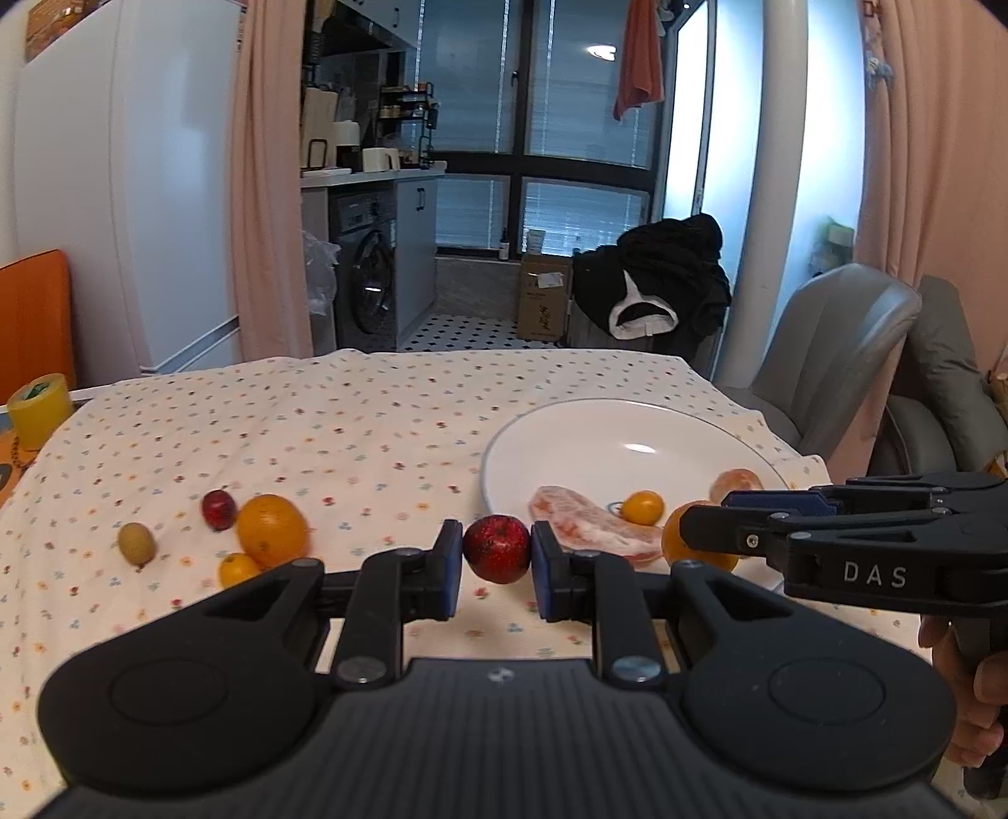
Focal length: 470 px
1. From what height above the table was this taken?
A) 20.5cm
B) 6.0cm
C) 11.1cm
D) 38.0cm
A)
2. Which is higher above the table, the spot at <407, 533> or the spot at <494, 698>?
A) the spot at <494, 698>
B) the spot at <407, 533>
A)
